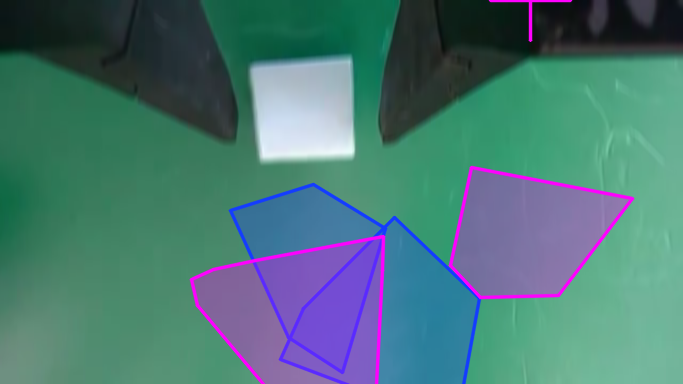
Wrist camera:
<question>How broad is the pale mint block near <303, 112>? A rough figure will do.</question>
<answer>Maybe 3cm.</answer>
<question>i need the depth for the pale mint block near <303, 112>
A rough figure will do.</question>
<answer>It's 11cm away.</answer>
